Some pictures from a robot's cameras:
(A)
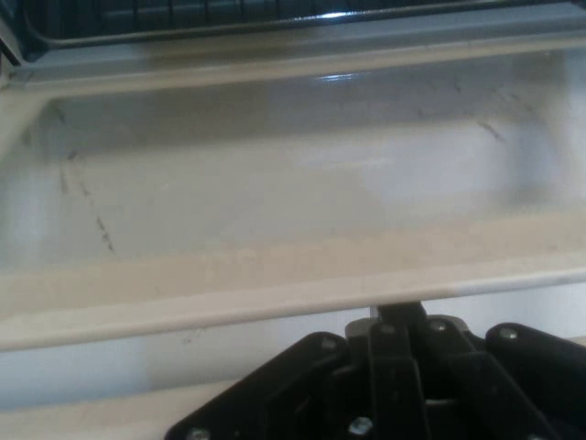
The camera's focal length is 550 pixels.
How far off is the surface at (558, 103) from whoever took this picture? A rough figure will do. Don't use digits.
Three hundred ninety-six millimetres
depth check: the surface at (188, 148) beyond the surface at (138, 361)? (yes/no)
Yes
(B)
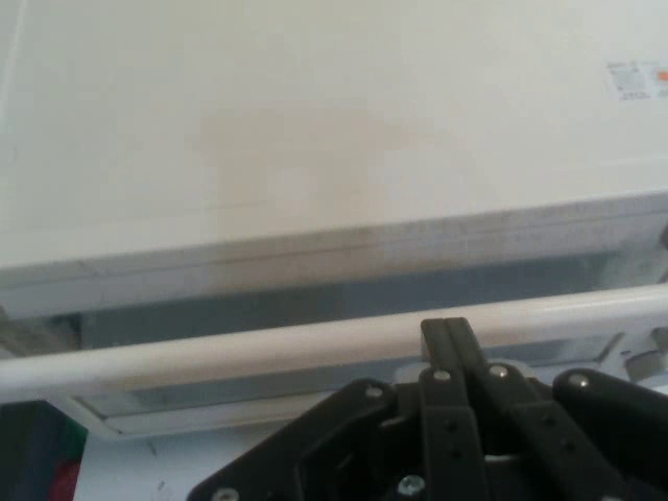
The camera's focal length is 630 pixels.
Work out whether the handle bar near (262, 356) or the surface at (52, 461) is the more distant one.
The surface at (52, 461)
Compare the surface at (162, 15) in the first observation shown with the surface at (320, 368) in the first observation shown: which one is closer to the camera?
The surface at (320, 368) in the first observation shown
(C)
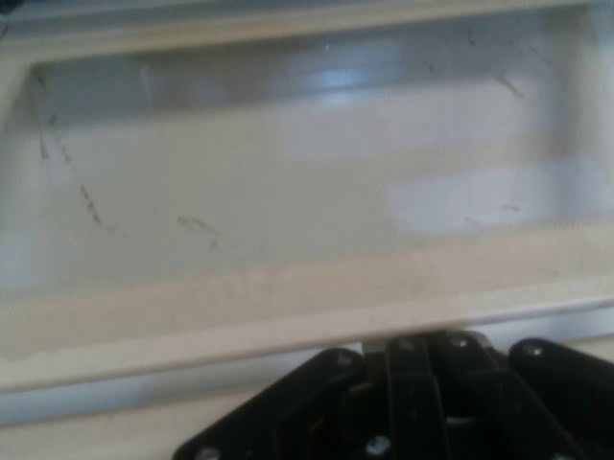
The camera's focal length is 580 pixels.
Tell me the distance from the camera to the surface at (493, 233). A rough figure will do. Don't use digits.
Three hundred thirty-seven millimetres
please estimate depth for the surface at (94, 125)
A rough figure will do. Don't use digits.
Three hundred sixty-four millimetres
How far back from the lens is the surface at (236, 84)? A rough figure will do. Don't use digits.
Three hundred seventy-five millimetres
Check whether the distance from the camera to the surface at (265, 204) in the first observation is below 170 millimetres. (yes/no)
No
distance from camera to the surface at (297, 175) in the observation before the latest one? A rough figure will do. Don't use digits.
Three hundred twenty millimetres
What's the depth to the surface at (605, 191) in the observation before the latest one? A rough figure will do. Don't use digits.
Three hundred eight millimetres
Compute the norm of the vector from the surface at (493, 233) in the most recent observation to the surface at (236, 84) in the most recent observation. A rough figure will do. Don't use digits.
One hundred eighty-five millimetres
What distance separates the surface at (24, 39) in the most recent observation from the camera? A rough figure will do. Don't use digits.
Three hundred fifty-five millimetres
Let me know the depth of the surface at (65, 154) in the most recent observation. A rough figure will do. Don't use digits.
Three hundred fifty-seven millimetres
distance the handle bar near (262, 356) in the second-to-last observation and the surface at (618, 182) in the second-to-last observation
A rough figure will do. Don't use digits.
One hundred ninety-one millimetres
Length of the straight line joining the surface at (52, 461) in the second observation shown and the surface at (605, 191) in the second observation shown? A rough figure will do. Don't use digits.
Five hundred sixty-two millimetres
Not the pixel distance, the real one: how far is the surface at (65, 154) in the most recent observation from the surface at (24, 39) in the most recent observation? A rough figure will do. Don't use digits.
Seventy-four millimetres
